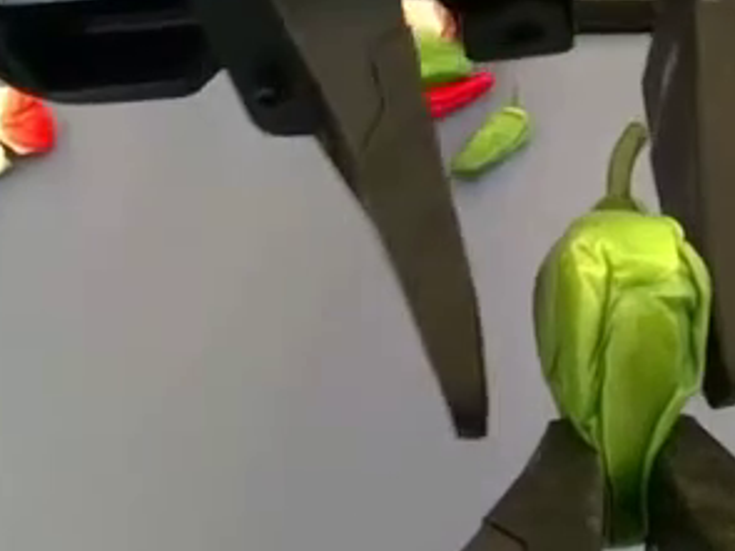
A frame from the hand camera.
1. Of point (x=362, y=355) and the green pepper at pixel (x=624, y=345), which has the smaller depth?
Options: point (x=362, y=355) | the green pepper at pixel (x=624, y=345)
the green pepper at pixel (x=624, y=345)
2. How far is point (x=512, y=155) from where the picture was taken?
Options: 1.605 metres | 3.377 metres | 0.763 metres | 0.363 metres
0.363 metres
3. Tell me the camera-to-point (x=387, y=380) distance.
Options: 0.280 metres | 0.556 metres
0.280 metres
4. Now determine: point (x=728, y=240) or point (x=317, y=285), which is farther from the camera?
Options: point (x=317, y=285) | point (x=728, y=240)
point (x=317, y=285)
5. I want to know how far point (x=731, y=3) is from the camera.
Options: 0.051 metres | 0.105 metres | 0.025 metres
0.105 metres
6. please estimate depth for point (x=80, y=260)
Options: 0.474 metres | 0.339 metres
0.339 metres
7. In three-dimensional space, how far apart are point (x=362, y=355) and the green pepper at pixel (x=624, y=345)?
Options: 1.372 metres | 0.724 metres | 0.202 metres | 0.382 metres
0.202 metres
